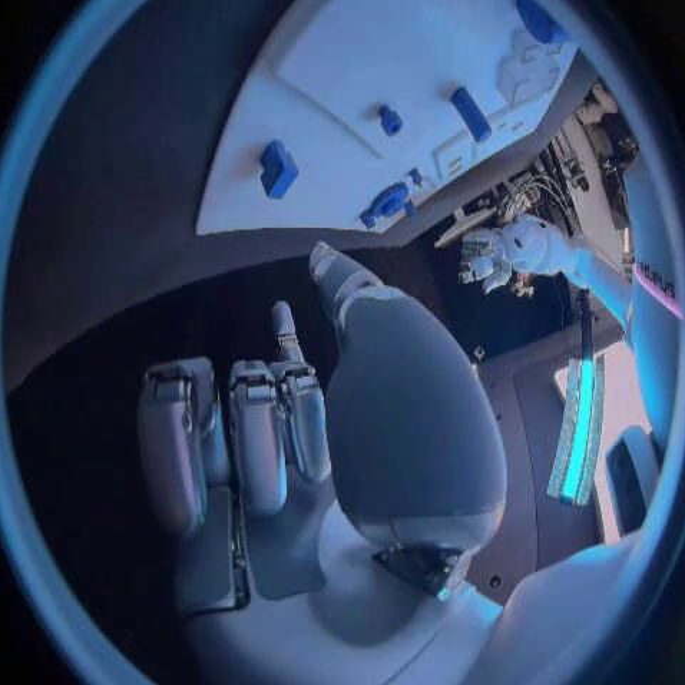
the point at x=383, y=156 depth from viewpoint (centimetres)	15.4
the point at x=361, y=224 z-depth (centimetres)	30.8
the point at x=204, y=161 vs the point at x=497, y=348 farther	point at x=497, y=348
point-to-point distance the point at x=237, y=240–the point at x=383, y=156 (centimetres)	16.3
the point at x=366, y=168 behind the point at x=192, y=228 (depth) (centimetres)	4.9
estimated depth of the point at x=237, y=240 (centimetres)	17.5
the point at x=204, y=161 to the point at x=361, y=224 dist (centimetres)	26.6
